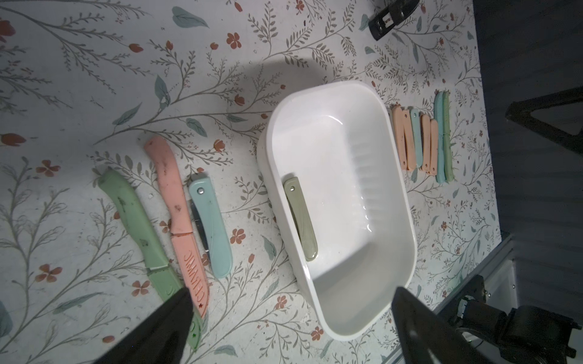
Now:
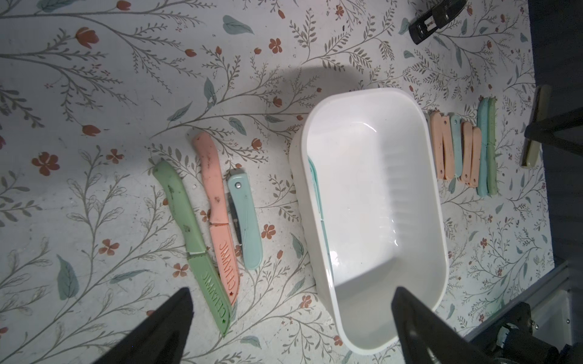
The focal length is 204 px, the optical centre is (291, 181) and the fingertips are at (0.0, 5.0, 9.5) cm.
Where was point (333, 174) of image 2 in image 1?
[304, 169]
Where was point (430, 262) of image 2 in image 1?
[401, 243]
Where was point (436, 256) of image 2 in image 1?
[405, 237]
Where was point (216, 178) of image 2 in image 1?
[175, 185]
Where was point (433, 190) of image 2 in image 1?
[398, 177]
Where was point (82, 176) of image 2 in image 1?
[6, 194]
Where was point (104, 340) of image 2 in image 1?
out of view
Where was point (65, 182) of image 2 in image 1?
out of view
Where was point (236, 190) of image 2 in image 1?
[199, 196]
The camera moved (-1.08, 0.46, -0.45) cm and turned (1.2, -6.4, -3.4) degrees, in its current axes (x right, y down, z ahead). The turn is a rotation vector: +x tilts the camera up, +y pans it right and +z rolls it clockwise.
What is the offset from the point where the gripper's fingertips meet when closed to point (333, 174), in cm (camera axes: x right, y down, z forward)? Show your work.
Match in image 1: (304, 169)
Lens distortion: small
Without the rotation = (304, 169) rotated by (-1.2, 6.4, 3.4) degrees = (328, 175)
Shift in x = 328 - 333 = -5 px, too small to triangulate
Estimated depth ≈ 25.8 cm
Right of the camera = (x - centre x) × depth / focal length = (333 - 291) × 25.8 / 204 = 5.3 cm
Down from the camera = (y - centre y) × depth / focal length = (174 - 181) × 25.8 / 204 = -0.9 cm
From the fingertips = (right, down, depth) - fingertips = (5.3, -0.9, 25.8) - (0.0, 5.0, 9.5) = (5.3, -5.9, 16.3) cm
Would the fingertips close on that exact spot? no
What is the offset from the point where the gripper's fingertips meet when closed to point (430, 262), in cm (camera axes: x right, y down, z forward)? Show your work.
Match in image 1: (401, 243)
Lens distortion: small
Without the rotation = (401, 243) rotated by (-1.2, 6.4, 3.4) degrees = (429, 260)
Shift in y = 260 - 262 = -2 px, too small to triangulate
Estimated depth ≈ 26.2 cm
Right of the camera ≈ 17.9 cm
Down from the camera ≈ 9.7 cm
From the fingertips = (right, down, depth) - fingertips = (17.9, 9.7, 26.2) - (0.0, 5.0, 9.5) = (17.9, 4.7, 16.7) cm
Would the fingertips close on that exact spot? no
